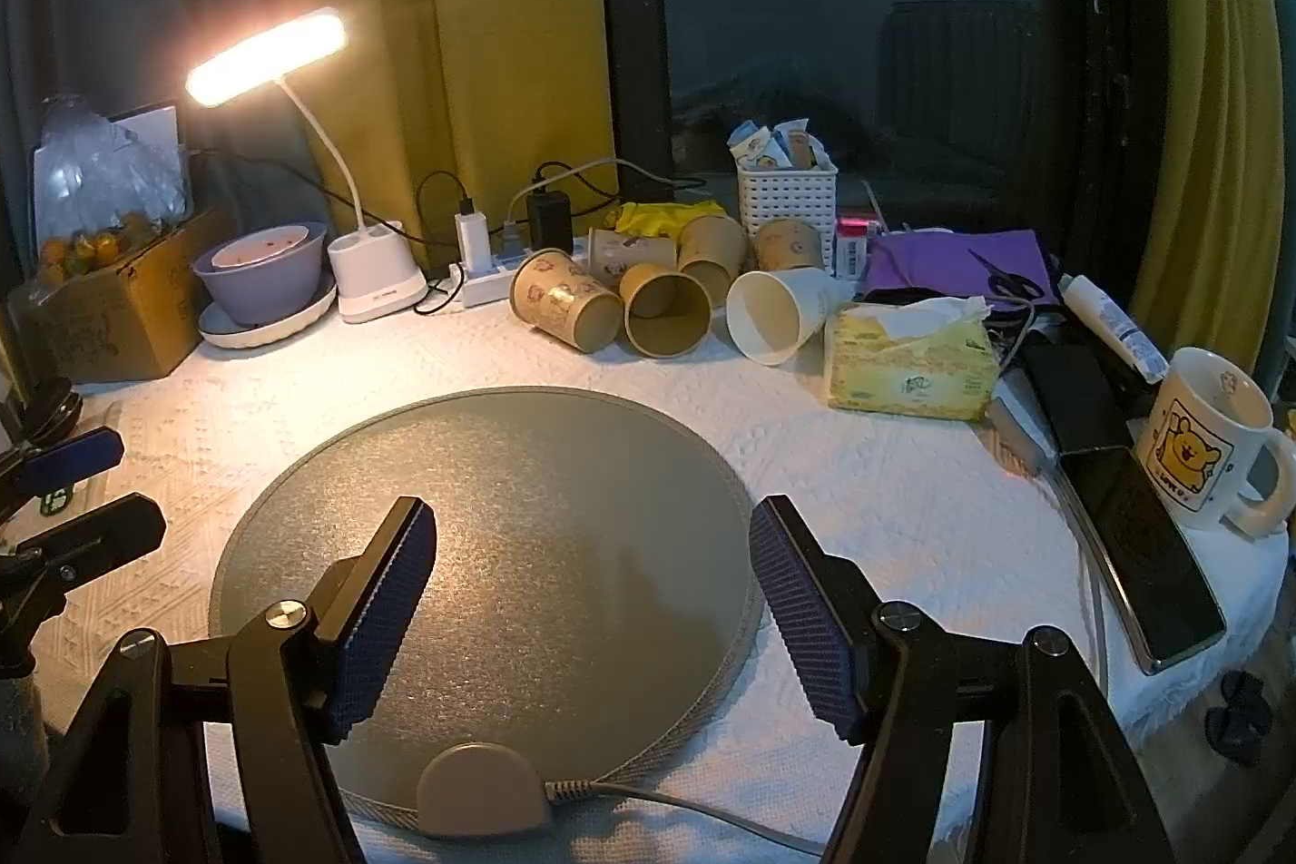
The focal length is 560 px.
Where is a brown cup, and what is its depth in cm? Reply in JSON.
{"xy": [552, 291], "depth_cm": 45.2}
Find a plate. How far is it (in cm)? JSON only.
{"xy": [214, 324], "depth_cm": 53.3}
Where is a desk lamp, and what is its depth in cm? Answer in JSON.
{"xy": [375, 270], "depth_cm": 58.2}
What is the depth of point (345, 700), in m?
0.062
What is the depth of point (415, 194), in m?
0.583
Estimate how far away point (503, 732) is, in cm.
18.9
